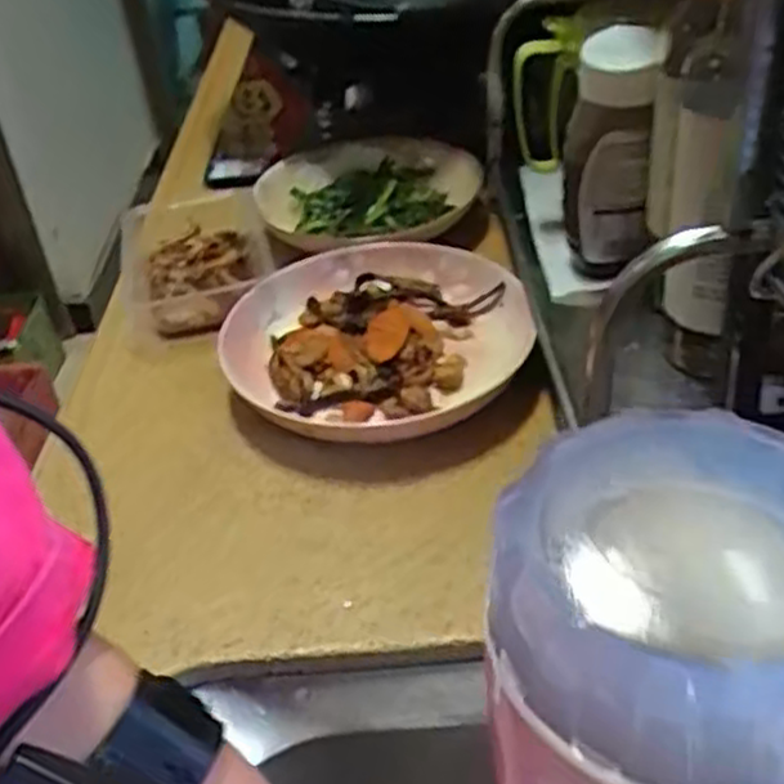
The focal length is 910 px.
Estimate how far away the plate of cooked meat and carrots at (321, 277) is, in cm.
62.6
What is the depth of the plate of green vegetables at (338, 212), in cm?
79.6
